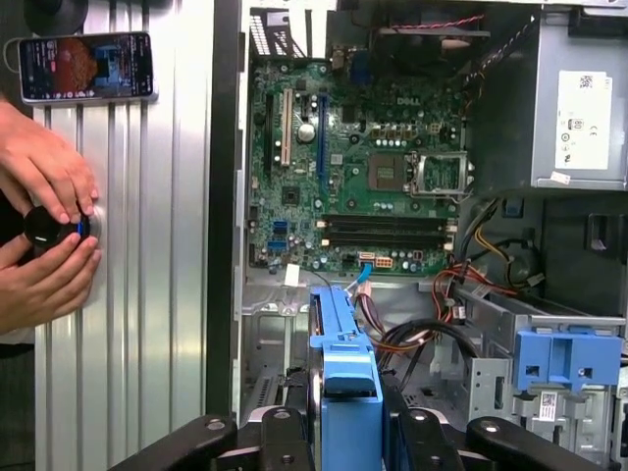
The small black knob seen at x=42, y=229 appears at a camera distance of 42.9 cm.
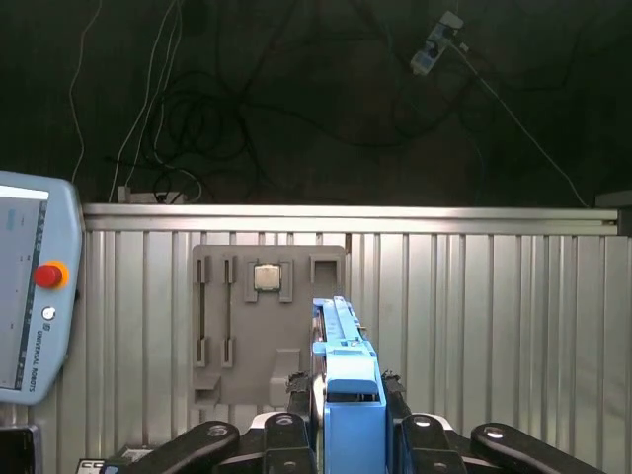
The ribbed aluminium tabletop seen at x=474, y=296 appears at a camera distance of 54.5 cm.
